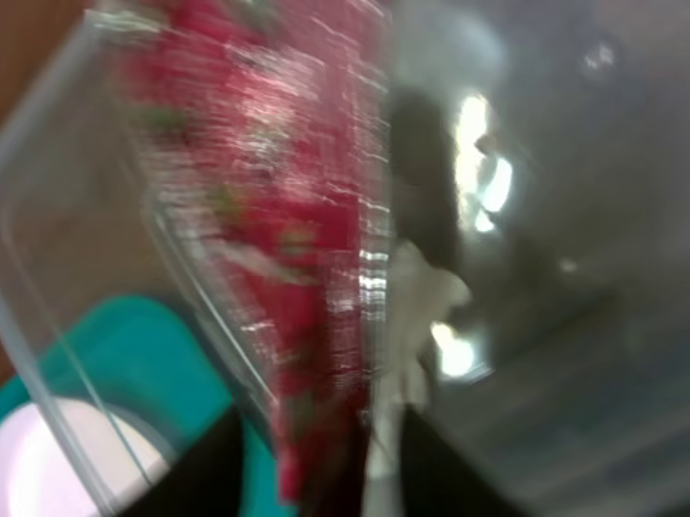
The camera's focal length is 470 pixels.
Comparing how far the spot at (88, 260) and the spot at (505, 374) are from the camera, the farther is the spot at (88, 260).
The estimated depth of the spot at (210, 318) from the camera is 25.2 centimeters.
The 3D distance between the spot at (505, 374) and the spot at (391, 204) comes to 9.2 centimeters.
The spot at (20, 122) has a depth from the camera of 28.7 centimeters.
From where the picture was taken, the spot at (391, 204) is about 21.9 centimeters away.
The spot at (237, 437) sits 7.7 centimeters from the camera.
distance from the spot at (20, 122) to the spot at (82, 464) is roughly 22.3 centimeters
